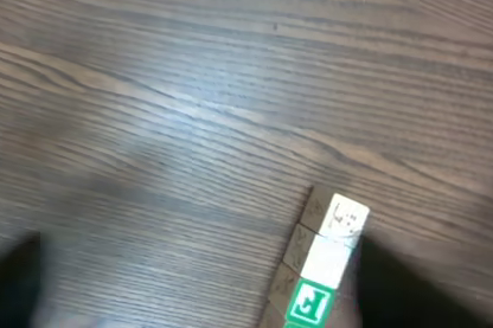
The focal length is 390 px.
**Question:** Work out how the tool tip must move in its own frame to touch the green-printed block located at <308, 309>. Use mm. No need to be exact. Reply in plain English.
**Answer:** The fingertips will meet the green-printed block located at <308, 309> after a gripper-frame move of 78 mm to the right, 157 mm down and 103 mm forward.

